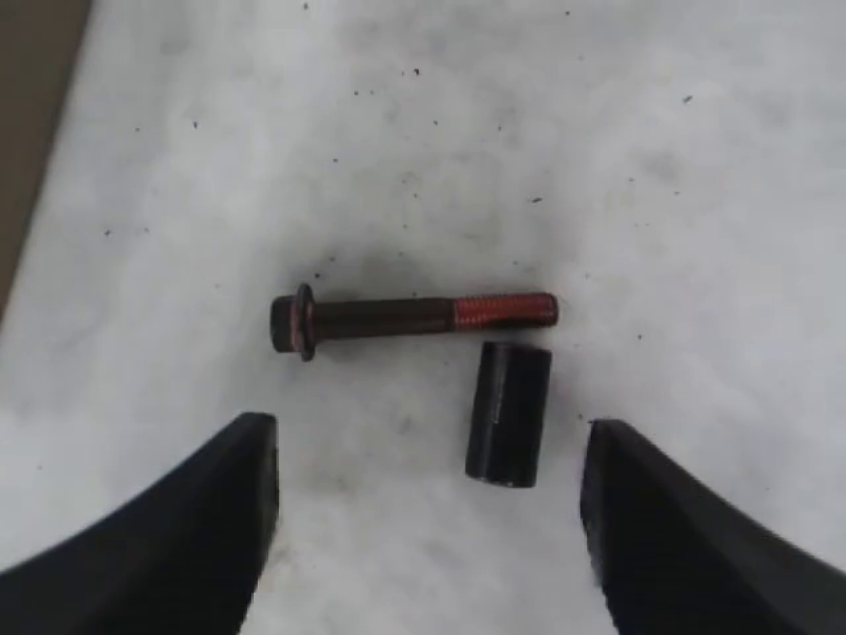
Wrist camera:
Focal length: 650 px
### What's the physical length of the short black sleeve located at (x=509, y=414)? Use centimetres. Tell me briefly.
Around 3.5 centimetres, longest side.

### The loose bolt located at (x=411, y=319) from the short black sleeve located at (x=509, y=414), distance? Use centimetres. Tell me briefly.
Straight line: 3.5 centimetres.

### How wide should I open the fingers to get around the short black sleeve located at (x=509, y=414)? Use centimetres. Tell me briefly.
Probably around 1.8 centimetres.

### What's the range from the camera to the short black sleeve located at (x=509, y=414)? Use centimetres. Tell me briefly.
It's about 16.4 centimetres away.

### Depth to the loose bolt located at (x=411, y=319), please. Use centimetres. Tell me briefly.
I'd estimate 17.0 centimetres.

